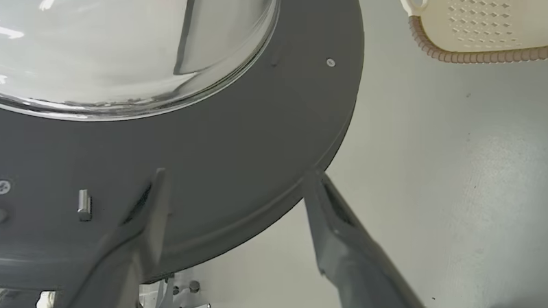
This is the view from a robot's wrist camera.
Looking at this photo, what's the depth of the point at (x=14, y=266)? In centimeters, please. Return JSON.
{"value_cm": 14.1}
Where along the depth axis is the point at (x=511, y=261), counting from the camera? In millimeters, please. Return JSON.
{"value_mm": 433}
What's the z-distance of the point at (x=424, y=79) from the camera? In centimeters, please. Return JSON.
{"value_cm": 52.8}
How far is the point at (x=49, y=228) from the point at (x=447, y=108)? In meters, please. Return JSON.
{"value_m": 0.500}
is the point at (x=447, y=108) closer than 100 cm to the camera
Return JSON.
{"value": true}
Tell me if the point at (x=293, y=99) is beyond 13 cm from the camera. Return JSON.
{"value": true}
